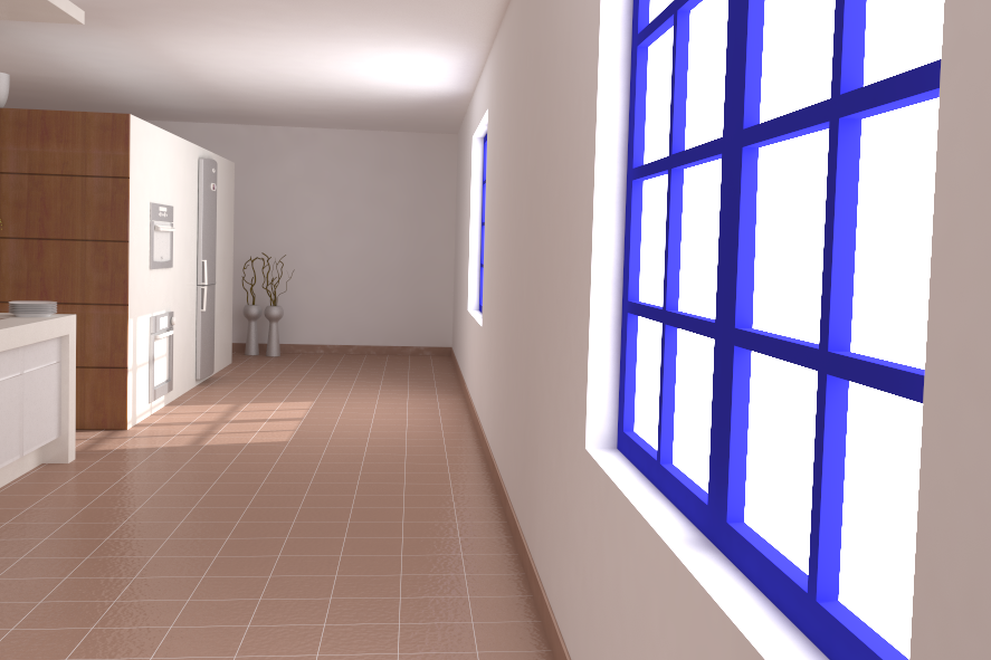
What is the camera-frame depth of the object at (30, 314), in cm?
520.1
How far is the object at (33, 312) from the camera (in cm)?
520.0
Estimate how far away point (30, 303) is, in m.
5.19
